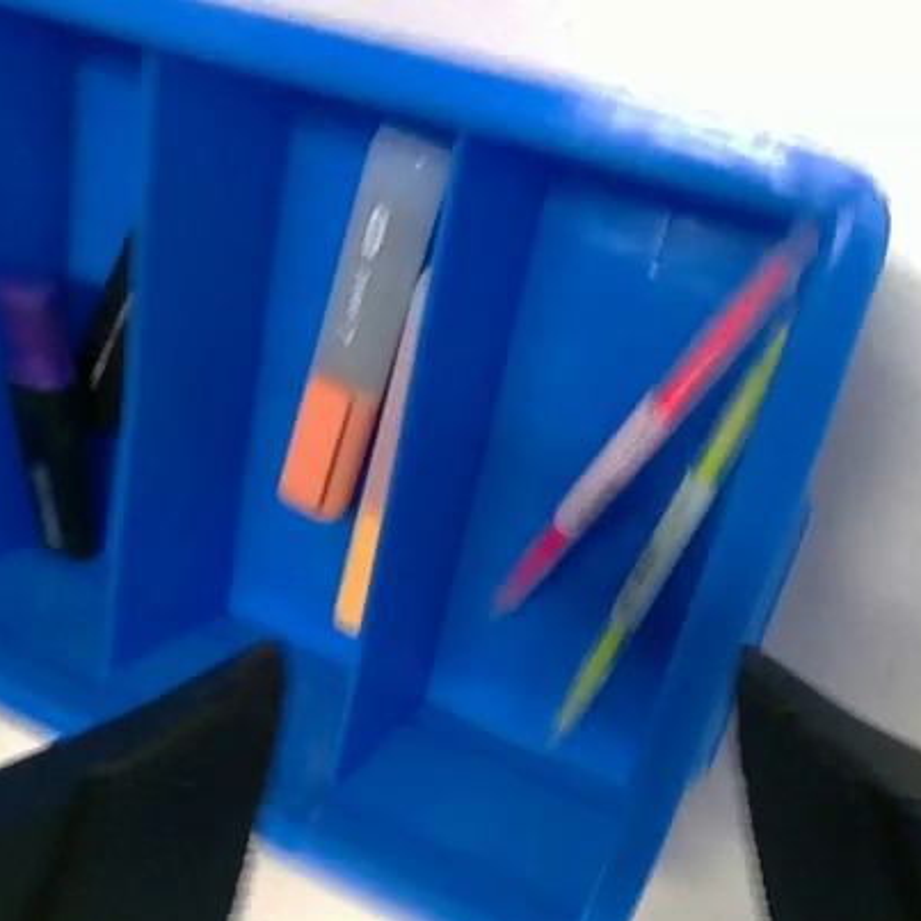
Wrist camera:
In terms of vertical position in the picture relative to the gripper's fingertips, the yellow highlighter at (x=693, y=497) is further up.
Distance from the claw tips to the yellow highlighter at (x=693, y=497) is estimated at 118 mm.
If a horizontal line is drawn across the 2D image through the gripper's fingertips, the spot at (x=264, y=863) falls below it.
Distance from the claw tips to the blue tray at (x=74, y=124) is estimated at 255 mm.
